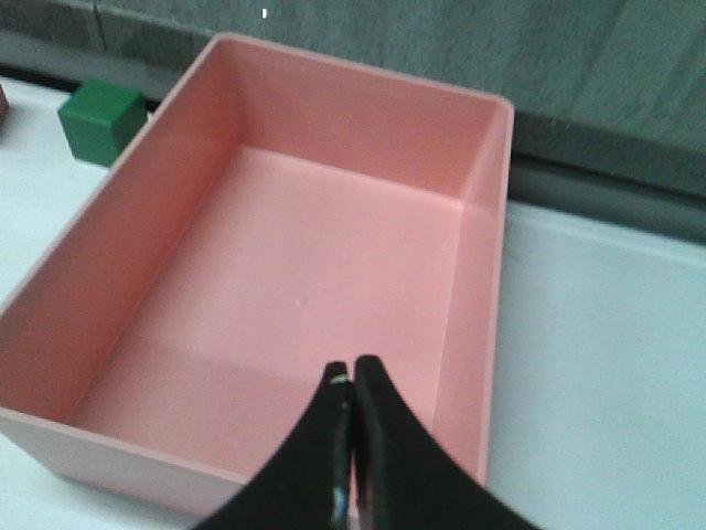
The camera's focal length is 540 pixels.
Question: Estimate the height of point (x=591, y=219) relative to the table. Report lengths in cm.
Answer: 0.0 centimeters.

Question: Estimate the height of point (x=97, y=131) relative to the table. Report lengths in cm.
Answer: 4.0 centimeters.

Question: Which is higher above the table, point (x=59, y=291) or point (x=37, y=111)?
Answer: Point (x=59, y=291).

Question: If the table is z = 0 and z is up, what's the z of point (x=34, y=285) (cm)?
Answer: 9.7 centimeters.

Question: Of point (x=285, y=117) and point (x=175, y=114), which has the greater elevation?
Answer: Point (x=175, y=114).

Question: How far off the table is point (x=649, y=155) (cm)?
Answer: 8.3 centimeters.

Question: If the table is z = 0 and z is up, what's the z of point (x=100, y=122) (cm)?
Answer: 4.8 centimeters.

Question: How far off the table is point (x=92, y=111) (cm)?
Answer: 5.0 centimeters.

